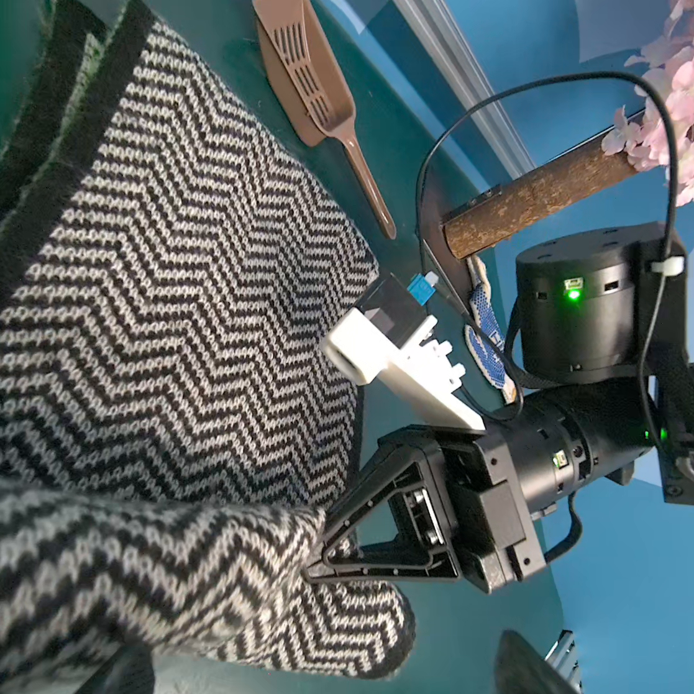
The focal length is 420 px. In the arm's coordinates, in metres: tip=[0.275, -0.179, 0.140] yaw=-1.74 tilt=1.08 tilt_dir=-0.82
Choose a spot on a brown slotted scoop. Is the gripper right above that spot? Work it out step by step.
Brown slotted scoop: pixel (303, 71)
Spot straight below the gripper: (107, 586)
Error right in the picture ≈ 0.093 m
Error up in the picture ≈ 0.347 m
Picture right, in the arm's axes = (cos(yaw), sin(yaw)) = (cos(-1.74), sin(-1.74)) = (-0.168, -0.986)
Picture up, in the arm's axes = (-sin(yaw), cos(yaw)) = (0.986, -0.168)
Move = error right · picture right + error up · picture up = 0.093 · (-0.168, -0.986) + 0.347 · (0.986, -0.168) = (0.327, -0.150) m
Goal = tip + move = (0.275, -0.179) + (0.327, -0.150) = (0.602, -0.329) m
Length of the move = √(0.327² + (-0.150)²) = 0.360 m
Lined up (within 0.02 m)? 0.360 ≥ 0.02, so no
